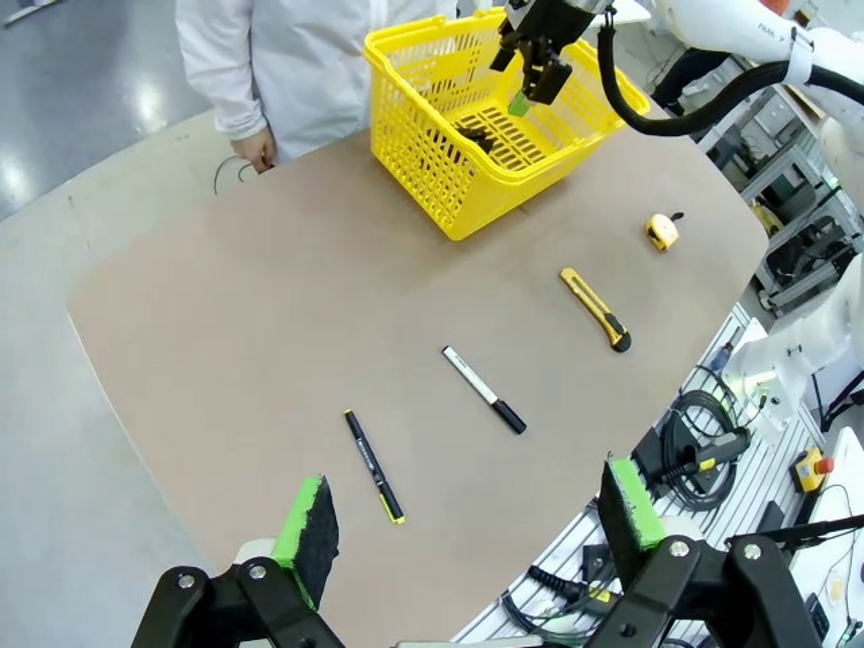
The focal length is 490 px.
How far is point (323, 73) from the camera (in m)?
0.71
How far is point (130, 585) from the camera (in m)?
1.03
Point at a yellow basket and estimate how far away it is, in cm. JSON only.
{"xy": [436, 84], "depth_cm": 64.5}
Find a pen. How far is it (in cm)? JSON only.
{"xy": [500, 405], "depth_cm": 56.9}
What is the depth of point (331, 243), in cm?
59.8
